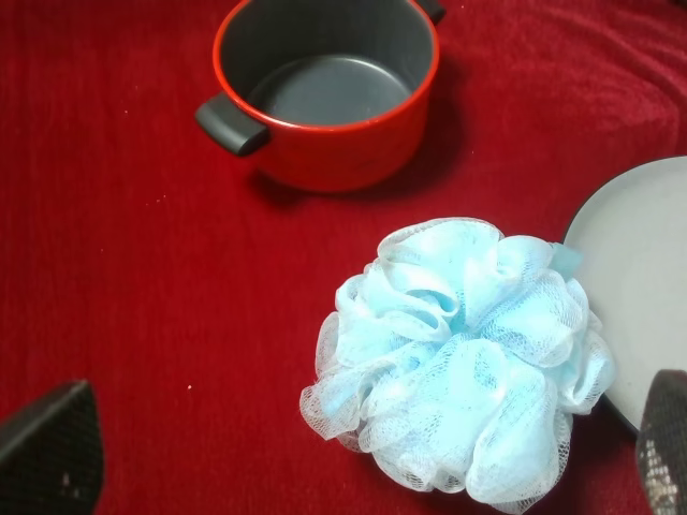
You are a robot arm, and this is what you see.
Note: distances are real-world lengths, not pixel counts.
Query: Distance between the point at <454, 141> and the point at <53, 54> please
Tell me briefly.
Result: Roughly 12.9 in.
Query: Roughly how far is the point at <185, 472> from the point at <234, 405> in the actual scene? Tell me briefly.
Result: 1.7 in
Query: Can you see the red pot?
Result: Yes.
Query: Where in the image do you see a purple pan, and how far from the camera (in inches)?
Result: I don't see any purple pan in this image.
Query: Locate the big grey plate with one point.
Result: <644, 268>
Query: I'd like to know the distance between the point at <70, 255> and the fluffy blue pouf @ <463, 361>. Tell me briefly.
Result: Close to 10.8 in.
